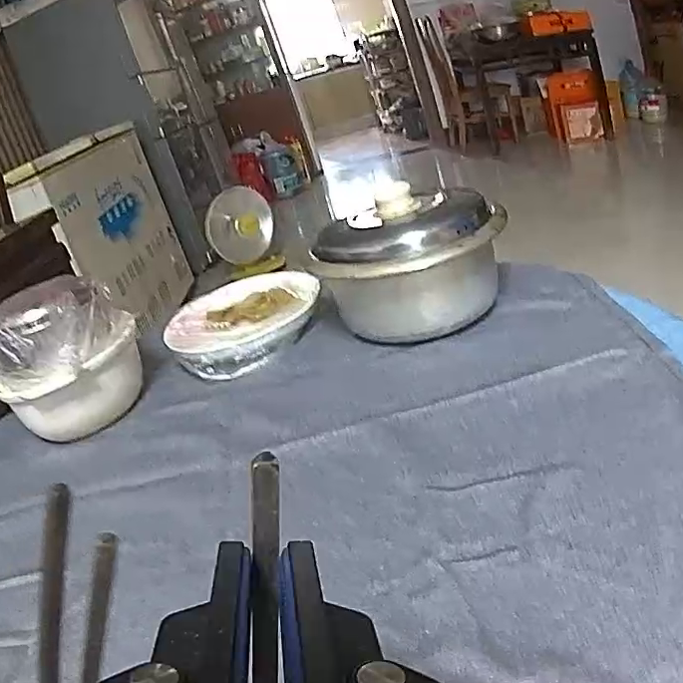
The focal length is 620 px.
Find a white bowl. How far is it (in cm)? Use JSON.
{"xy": [77, 403], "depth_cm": 63.0}
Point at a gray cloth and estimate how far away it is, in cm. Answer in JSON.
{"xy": [547, 524], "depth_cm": 34.8}
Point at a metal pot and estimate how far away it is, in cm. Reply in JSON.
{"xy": [409, 268], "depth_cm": 53.6}
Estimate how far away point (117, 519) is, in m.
0.50
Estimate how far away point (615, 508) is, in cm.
33.6
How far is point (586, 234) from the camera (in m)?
2.12
